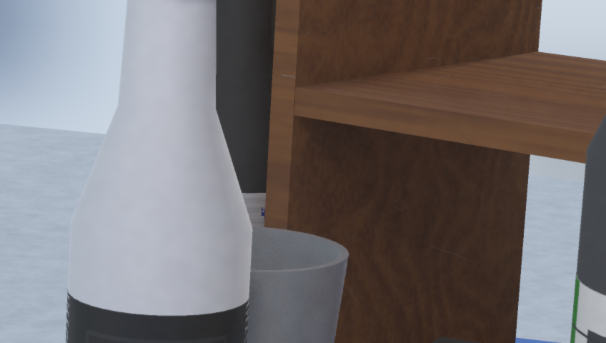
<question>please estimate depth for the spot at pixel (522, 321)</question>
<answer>~380.1 cm</answer>
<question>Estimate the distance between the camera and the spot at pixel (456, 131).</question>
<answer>~77.3 cm</answer>
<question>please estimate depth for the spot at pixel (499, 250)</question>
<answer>~98.0 cm</answer>
